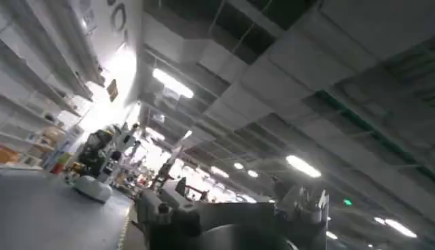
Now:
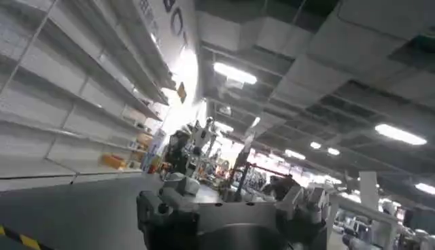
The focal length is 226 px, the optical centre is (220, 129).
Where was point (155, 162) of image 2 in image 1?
[63, 161]
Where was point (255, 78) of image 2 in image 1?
[193, 93]
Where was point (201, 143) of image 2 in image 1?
[122, 148]
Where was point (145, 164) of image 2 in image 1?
[49, 162]
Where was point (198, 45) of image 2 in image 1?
[140, 46]
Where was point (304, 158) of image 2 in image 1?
[227, 176]
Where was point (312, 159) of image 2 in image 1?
[234, 179]
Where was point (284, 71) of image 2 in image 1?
[219, 93]
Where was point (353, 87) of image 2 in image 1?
[274, 120]
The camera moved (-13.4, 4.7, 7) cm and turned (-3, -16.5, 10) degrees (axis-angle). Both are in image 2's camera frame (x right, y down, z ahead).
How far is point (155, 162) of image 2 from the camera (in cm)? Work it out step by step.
In image 1: (63, 161)
Lens distortion: small
Corrected for the turn = (63, 161) rotated by (3, 16.5, -10) degrees = (151, 163)
Disparity in x = 151 − 155 = -4 px, too small to triangulate
Estimated depth ≈ 500.1 cm
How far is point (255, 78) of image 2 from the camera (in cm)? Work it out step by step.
In image 1: (193, 93)
Lens distortion: small
Corrected for the turn = (193, 93) rotated by (3, 16.5, -10) degrees = (251, 80)
Disparity in x = 251 − 255 = -4 px, too small to triangulate
Estimated depth ≈ 620.7 cm
